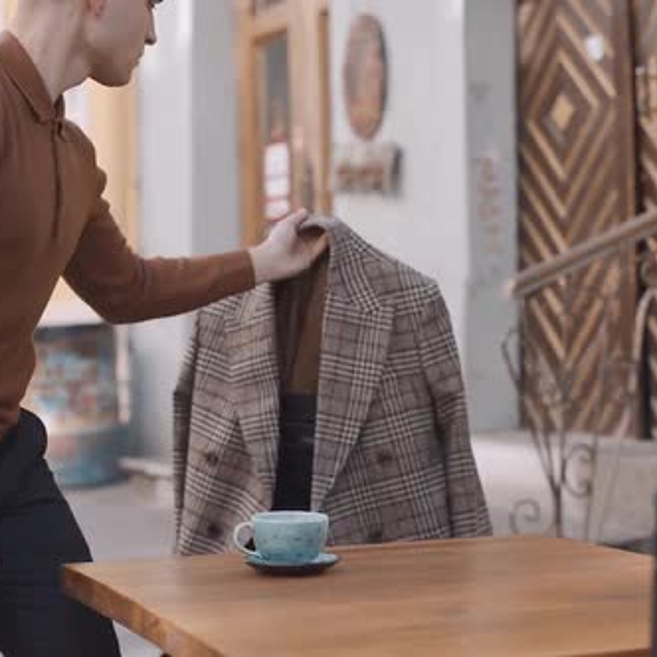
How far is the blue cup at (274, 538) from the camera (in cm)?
253.5
